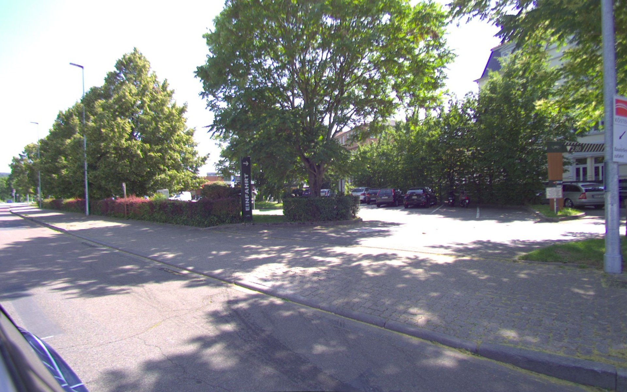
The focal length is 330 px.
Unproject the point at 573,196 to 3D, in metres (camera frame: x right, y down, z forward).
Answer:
(14.00, 0.08, 17.24)

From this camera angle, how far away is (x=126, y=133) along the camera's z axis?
20.4 meters

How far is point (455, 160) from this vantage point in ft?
76.8

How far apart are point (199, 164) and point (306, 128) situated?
1240cm

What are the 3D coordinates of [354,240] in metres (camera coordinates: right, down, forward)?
(1.30, 1.25, 9.13)

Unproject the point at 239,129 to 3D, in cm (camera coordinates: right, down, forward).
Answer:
(-261, -239, 1222)

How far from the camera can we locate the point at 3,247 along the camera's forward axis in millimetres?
10560

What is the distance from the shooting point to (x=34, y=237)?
1295 cm

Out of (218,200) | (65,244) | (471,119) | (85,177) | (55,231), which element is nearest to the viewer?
(65,244)

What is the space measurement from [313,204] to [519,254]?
26.9ft

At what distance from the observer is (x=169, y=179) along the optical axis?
21.8m

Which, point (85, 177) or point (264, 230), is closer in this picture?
point (264, 230)

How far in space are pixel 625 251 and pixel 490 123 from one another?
16.1 m

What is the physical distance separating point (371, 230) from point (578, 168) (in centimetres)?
2297

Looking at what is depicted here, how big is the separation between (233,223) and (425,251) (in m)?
8.15

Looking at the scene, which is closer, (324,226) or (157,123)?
(324,226)

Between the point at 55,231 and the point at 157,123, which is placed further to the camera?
the point at 157,123

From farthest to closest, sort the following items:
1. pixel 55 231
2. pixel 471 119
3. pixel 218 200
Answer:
pixel 471 119, pixel 55 231, pixel 218 200

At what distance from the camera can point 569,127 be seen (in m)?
17.3

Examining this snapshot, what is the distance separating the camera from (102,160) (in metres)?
23.3

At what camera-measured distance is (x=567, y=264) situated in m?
5.59

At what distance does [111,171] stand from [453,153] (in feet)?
76.5

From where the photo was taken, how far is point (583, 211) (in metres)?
14.7
